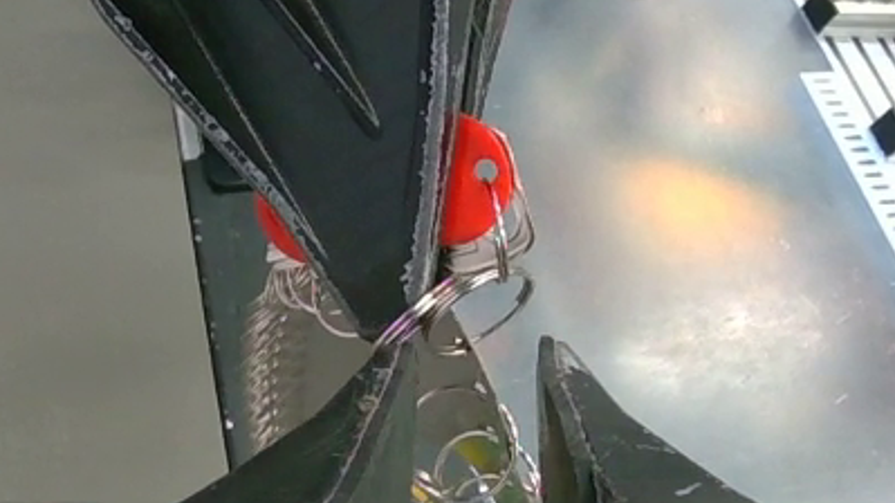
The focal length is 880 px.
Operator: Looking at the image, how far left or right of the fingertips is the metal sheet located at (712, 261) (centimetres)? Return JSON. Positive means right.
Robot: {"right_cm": 15.2}
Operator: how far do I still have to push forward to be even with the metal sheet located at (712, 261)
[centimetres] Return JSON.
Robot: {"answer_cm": 27.3}
